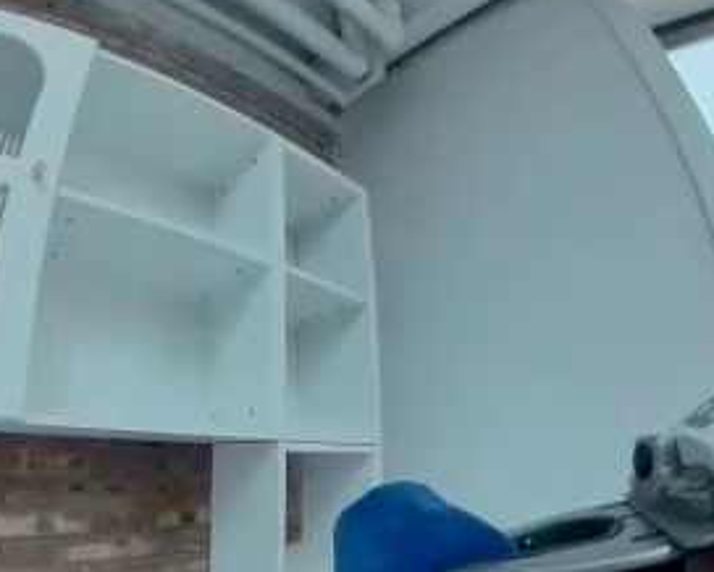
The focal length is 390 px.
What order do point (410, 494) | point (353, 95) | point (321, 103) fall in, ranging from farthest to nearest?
point (321, 103) > point (353, 95) > point (410, 494)

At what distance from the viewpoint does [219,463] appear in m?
0.707

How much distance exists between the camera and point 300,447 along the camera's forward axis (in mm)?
644

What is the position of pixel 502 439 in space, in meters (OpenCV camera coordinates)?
(0.396, 0.375, 0.997)

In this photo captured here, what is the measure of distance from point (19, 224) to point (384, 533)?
1.710ft

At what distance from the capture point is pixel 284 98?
1.546 m

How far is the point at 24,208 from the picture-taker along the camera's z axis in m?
0.403

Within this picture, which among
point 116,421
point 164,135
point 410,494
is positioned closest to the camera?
point 410,494

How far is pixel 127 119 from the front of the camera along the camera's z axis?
72.6 cm

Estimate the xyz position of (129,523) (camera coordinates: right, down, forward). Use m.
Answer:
(-0.447, 0.463, 0.602)

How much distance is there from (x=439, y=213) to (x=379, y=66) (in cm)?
57.3

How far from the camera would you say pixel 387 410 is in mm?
1219

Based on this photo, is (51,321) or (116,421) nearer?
(116,421)

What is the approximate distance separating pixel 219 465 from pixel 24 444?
39.2 cm

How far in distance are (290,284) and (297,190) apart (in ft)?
1.024

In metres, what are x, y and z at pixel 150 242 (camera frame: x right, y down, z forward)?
(-0.326, -0.087, 0.607)

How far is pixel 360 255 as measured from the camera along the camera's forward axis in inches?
39.61

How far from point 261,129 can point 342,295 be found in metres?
0.387

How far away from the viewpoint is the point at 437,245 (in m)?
1.314

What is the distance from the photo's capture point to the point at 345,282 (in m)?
1.005

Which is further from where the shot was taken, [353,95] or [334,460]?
[353,95]

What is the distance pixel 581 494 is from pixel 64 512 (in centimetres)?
114.6
